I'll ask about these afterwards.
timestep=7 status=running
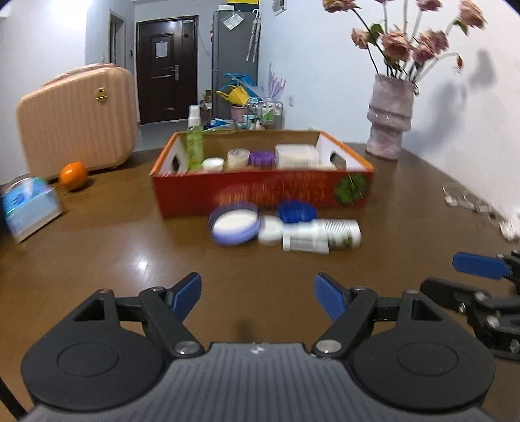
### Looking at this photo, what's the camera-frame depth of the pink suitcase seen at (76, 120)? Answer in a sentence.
The camera is separated from the pink suitcase seen at (76, 120) by 0.377 m.

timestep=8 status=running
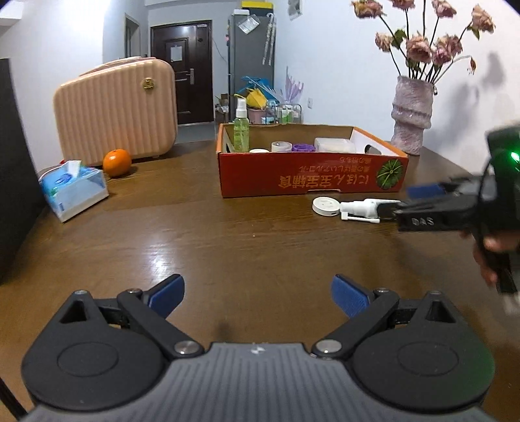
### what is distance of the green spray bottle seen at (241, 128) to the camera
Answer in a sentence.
The green spray bottle seen at (241, 128) is at a depth of 0.482 m.

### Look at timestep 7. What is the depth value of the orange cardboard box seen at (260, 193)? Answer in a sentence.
The orange cardboard box seen at (260, 193) has a depth from the camera of 0.330 m.

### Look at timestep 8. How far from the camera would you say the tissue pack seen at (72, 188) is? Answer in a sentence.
The camera sees the tissue pack seen at (72, 188) at a depth of 0.301 m.

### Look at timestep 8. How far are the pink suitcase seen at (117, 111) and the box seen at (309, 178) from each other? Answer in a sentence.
The actual distance between the pink suitcase seen at (117, 111) and the box seen at (309, 178) is close to 0.428 m.

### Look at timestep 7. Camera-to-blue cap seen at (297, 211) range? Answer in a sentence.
The camera sees the blue cap seen at (297, 211) at a depth of 0.323 m.

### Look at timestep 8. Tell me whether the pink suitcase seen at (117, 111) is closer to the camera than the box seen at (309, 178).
No.

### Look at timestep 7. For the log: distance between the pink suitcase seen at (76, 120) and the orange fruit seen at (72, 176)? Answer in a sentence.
In the real scene, the pink suitcase seen at (76, 120) and the orange fruit seen at (72, 176) are separated by 0.125 m, point to point.

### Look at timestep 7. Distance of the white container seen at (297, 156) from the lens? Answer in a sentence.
The camera sees the white container seen at (297, 156) at a depth of 0.466 m.

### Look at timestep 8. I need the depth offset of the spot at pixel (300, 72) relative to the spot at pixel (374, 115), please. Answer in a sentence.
Subtracting the depth of the spot at pixel (374, 115) from that of the spot at pixel (300, 72) gives 0.814 m.

